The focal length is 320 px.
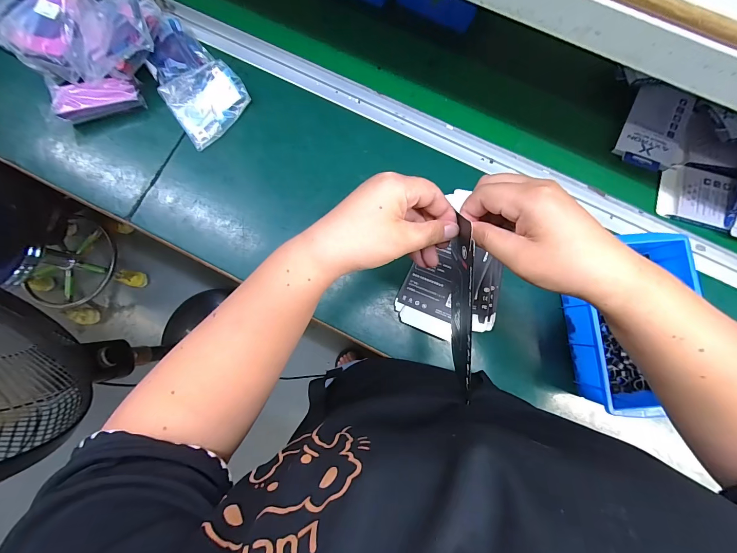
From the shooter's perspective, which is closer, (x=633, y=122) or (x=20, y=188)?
(x=633, y=122)

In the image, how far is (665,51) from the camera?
0.27m

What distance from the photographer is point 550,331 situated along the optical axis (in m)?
0.42

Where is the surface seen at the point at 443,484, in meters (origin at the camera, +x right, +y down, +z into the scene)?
(0.035, 0.099, 0.151)

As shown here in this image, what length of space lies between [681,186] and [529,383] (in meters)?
0.35

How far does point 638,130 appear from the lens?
448mm

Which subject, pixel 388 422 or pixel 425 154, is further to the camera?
pixel 425 154

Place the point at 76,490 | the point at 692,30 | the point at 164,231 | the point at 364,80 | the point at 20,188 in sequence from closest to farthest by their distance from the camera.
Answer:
the point at 76,490 < the point at 692,30 < the point at 164,231 < the point at 364,80 < the point at 20,188

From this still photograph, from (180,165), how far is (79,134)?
0.15m

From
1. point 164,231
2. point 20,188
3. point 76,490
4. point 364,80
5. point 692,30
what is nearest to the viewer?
point 76,490

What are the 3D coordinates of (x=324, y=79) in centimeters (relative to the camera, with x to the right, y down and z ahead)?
(-6.7, -29.5, 47.8)

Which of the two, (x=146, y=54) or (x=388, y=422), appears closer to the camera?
(x=388, y=422)

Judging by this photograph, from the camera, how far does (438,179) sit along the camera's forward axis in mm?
483

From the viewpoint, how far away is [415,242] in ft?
0.80

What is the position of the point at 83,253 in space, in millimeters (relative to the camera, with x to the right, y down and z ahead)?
(-939, -75, 1053)

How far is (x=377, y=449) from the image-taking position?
0.590ft

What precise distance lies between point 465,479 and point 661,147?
540 mm

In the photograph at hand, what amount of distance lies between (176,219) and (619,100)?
63.3 cm

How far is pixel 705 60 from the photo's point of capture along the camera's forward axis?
26.1cm

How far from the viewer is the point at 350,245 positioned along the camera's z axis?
0.22 metres

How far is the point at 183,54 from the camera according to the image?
456mm

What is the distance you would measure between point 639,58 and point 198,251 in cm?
51.4
